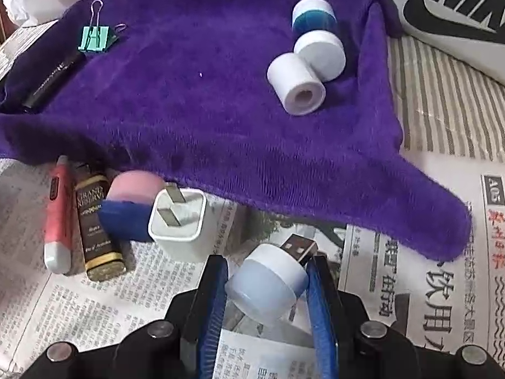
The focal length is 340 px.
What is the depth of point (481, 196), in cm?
16.8
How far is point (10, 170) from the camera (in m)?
0.22
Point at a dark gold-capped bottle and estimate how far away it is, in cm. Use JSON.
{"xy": [96, 227], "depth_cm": 17.1}
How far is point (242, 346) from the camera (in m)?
0.14
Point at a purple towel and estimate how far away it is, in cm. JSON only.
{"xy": [205, 114], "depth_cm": 22.3}
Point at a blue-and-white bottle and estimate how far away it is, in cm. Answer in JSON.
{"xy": [314, 18], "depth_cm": 22.9}
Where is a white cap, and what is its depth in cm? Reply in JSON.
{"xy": [297, 82], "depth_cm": 19.5}
